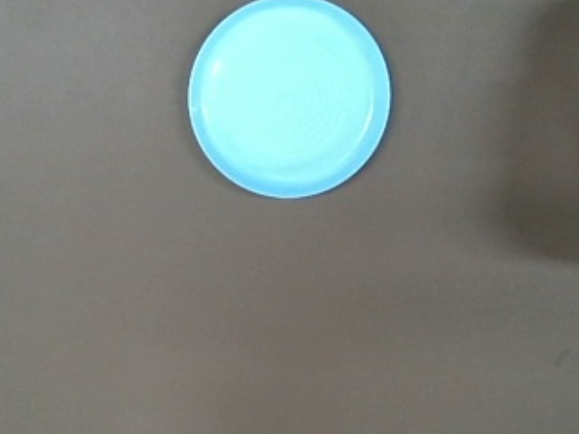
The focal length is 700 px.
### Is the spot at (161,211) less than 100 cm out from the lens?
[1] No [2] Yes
2

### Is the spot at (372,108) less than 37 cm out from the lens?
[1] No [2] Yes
1

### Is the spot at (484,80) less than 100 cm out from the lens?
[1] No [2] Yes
2

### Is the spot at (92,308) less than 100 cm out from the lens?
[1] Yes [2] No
1

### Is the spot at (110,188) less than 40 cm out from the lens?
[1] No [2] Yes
1

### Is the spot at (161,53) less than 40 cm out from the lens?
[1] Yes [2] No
2

